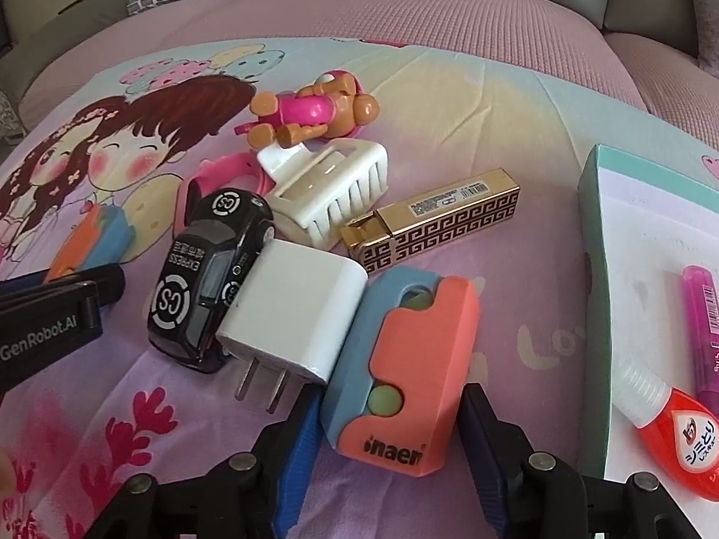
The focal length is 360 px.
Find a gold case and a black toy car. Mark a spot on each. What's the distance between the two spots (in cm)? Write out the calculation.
Gold case: pixel (441, 223), depth ≈ 14.7 cm
Black toy car: pixel (204, 270), depth ≈ 11.4 cm
Offset in the image plane ≈ 8.8 cm
Depth offset = 14.7 - 11.4 = 3.3 cm
Distance = sqrt(offset in the image plane^2 + depth offset^2) = sqrt(8.8^2 + 3.3^2) = 9.4 cm
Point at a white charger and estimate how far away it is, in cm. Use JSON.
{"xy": [293, 306], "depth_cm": 11.6}
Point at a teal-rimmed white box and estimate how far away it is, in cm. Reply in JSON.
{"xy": [595, 188], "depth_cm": 13.6}
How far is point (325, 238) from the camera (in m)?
0.146
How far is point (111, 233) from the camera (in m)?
0.146
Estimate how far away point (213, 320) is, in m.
0.118
